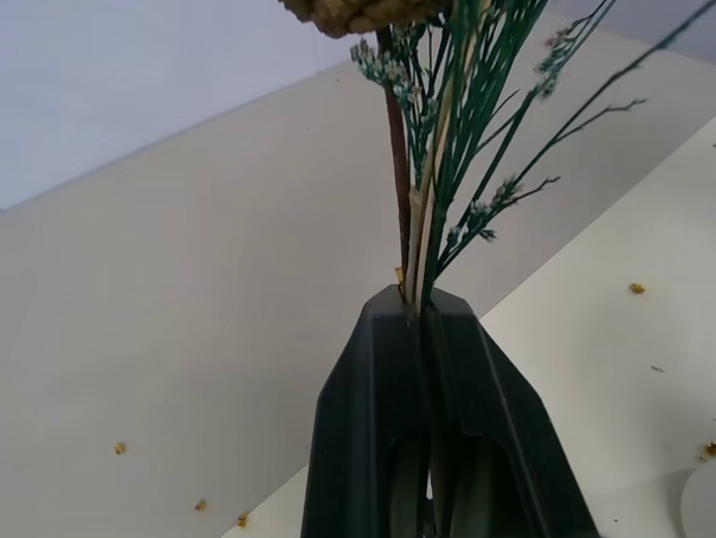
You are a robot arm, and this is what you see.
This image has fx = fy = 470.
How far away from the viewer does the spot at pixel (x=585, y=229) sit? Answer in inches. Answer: That's 16 in.
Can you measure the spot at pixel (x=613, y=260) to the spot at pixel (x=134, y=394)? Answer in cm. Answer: approx 39 cm
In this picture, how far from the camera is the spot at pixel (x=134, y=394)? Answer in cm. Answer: About 34 cm.
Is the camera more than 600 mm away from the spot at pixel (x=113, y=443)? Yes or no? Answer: no
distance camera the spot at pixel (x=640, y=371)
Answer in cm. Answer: Close to 32 cm.
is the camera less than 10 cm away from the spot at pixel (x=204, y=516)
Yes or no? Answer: no
